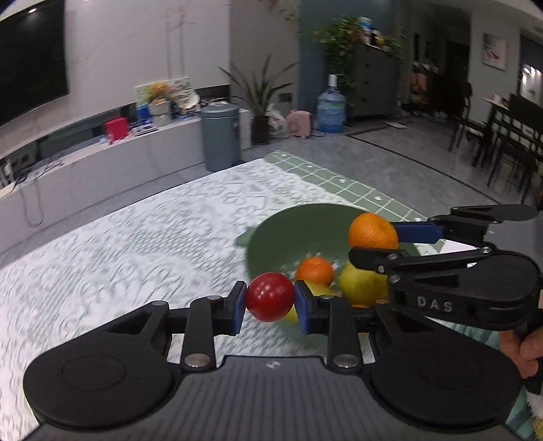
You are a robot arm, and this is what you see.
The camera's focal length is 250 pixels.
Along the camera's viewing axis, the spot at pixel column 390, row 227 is 19.5 cm out.
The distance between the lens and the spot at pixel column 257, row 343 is 26.0 cm.
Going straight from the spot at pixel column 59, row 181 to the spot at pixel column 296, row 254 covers 146.3 cm.
